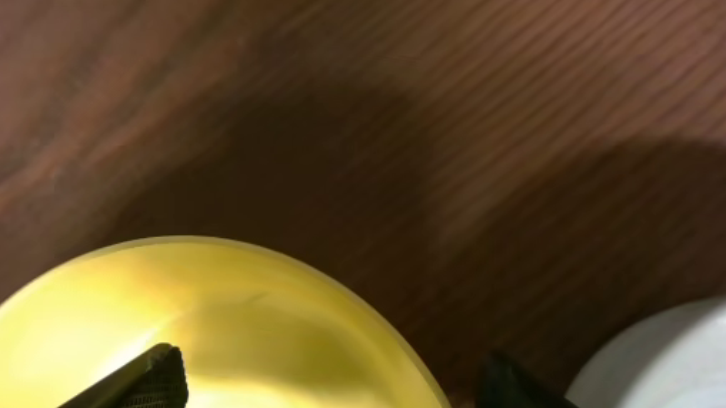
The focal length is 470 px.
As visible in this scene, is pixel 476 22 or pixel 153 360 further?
pixel 476 22

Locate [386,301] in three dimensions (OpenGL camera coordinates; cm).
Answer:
(0.6, -2.8, -13.2)

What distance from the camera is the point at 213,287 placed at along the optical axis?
0.13 meters

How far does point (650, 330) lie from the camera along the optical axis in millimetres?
128

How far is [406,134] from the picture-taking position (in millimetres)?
138

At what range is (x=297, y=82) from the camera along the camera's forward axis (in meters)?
0.14

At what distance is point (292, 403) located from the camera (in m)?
0.13

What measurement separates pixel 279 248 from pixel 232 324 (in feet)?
0.08

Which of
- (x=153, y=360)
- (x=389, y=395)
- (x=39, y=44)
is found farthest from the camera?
(x=39, y=44)

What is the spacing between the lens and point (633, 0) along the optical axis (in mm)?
143

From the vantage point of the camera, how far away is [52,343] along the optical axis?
108 millimetres

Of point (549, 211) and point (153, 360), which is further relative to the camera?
point (549, 211)

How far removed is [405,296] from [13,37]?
6.03 inches

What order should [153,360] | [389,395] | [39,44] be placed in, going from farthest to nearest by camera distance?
1. [39,44]
2. [389,395]
3. [153,360]

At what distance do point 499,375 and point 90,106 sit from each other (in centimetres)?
14.0

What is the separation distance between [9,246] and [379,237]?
11.6cm

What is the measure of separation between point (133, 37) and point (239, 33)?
3.5 cm

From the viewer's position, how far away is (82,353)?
11.5cm

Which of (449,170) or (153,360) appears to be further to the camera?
(449,170)

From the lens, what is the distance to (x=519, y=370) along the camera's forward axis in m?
0.08

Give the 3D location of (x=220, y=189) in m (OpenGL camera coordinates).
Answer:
(-0.043, 0.005, -0.138)

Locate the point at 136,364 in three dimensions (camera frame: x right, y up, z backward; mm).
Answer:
(-40, -28, -77)

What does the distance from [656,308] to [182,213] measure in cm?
13.6
